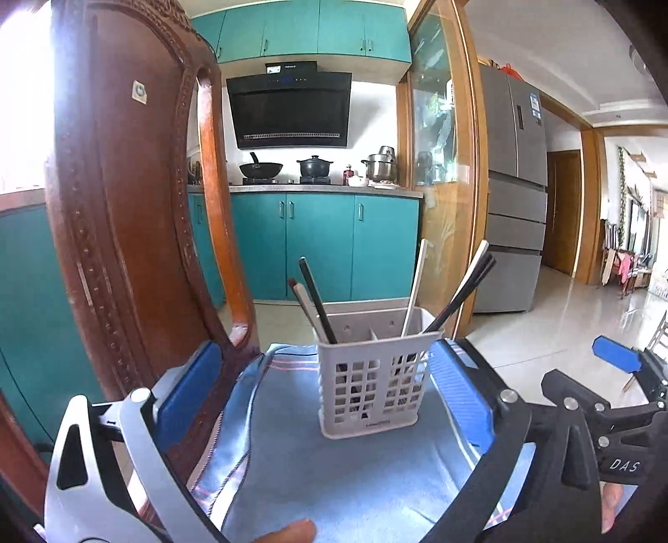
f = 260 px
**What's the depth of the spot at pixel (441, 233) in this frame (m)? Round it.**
1.30 m from the camera.

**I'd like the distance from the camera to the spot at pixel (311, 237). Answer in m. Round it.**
Somewhere near 1.62 m.

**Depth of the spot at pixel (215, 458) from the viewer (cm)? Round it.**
It's about 23 cm away.

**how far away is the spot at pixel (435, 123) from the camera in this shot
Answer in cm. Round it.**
It's 127 cm away.

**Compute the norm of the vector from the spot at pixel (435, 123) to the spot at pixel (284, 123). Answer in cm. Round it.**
Estimated: 113 cm.

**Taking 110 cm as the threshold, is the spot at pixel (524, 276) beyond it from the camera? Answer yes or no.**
yes

